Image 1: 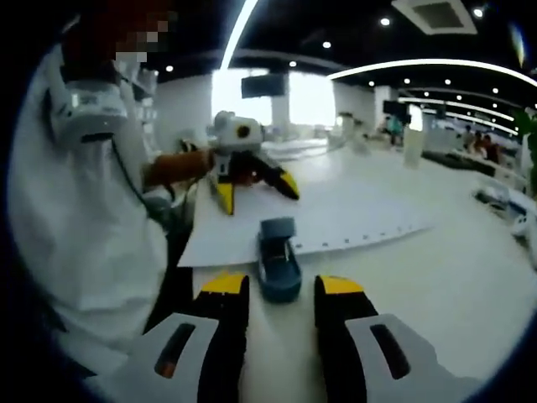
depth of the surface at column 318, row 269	14 centimeters.
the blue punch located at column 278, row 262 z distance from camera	12 centimeters.
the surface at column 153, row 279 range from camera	21 centimeters.
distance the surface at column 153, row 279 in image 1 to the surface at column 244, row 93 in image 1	252 centimeters.
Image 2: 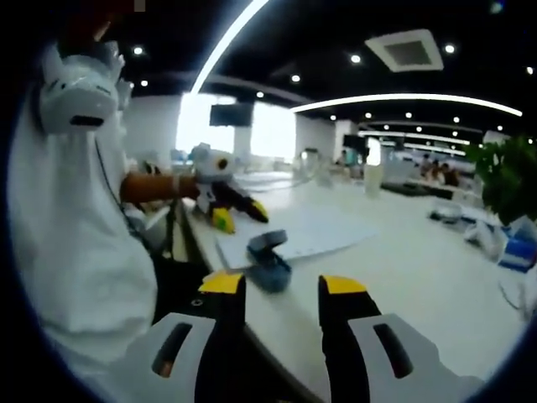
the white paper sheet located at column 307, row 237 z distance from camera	28 centimeters.
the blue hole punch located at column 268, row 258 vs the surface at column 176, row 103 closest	The blue hole punch located at column 268, row 258.
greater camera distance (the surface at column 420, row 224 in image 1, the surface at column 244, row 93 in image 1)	The surface at column 244, row 93 in image 1.
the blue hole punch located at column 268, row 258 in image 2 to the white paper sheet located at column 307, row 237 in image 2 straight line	12 centimeters.
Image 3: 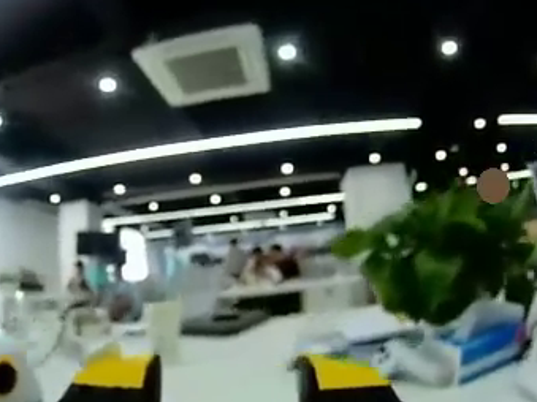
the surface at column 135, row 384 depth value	8 centimeters.
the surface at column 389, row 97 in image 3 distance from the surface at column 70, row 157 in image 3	463 centimeters.
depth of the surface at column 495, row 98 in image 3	389 centimeters.
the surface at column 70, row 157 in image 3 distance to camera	449 centimeters.
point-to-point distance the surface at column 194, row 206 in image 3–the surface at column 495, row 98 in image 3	509 centimeters.
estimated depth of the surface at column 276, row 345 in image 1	8 centimeters.
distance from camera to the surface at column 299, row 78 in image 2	366 centimeters.
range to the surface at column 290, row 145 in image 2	566 centimeters.
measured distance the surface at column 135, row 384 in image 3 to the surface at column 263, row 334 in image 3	88 centimeters.
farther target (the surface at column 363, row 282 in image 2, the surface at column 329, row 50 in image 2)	The surface at column 329, row 50 in image 2.
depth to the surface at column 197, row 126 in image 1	388 centimeters.
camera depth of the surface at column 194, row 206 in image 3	558 centimeters.
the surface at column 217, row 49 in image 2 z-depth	203 centimeters.
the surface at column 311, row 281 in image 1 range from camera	13 centimeters.
